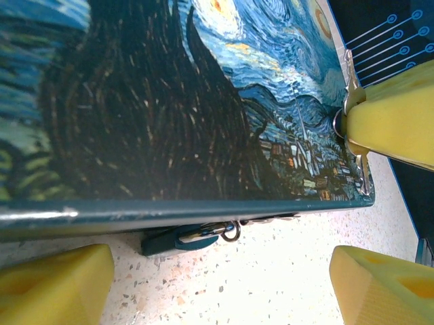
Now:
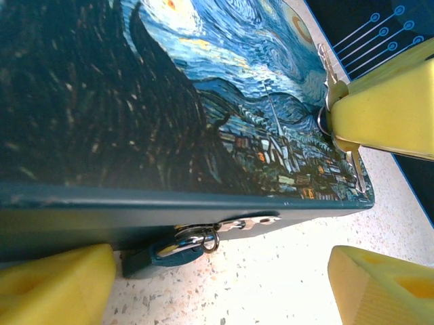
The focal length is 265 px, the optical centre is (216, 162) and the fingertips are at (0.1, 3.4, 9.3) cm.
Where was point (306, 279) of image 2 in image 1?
[297, 262]
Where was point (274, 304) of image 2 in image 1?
[267, 280]
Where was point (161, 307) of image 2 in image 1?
[169, 269]
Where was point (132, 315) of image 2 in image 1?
[144, 272]
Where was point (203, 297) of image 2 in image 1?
[205, 265]
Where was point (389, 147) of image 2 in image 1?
[397, 155]
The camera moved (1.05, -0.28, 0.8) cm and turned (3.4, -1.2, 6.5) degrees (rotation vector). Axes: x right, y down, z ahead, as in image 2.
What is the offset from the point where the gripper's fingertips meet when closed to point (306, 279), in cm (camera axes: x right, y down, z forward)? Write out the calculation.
Same point in image 1: (297, 262)
Lens distortion: small
With the camera's turn undone = (297, 262) rotated by (-3.4, 1.2, -6.5) degrees = (317, 271)
Parallax in x = 317 − 306 = 11 px
Pixels from centre = 317 − 216 = 101 px
Depth = (focal length × move right − pixels from centre × move ahead) / parallax = (265 × 1.05 − 101 × 0.8) / 11 = (278.25 − 80.8) / 11 = 197.45 / 11 = 17.9 cm
Right of the camera ≈ 6.1 cm
Down from the camera ≈ 8.1 cm
Offset = (right, down, depth) − fingertips = (6.1, 8.1, 17.9) − (0.1, 3.4, 9.3) = (6.0, 4.7, 8.6) cm
Would closing now pinch that exact spot? no
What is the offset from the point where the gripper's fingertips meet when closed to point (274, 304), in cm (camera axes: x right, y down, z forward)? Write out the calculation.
Same point in image 1: (267, 280)
Lens distortion: small
With the camera's turn undone = (267, 280) rotated by (-3.4, 1.2, -6.5) degrees = (289, 293)
Parallax in x = 289 − 274 = 15 px
Pixels from centre = 289 − 216 = 73 px
Depth = (focal length × move right − pixels from centre × move ahead) / parallax = (265 × 1.05 − 73 × 0.8) / 15 = (278.25 − 58.4) / 15 = 219.85 / 15 = 14.7 cm
Right of the camera = (x − centre x) × depth / focal length = (274 − 216) × 14.7 / 265 = 3.2 cm
Down from the camera = (y − centre y) × depth / focal length = (304 − 162) × 14.7 / 265 = 7.9 cm
Offset = (right, down, depth) − fingertips = (3.2, 7.9, 14.7) − (0.1, 3.4, 9.3) = (3.1, 4.5, 5.4) cm
Would closing now pinch that exact spot? no
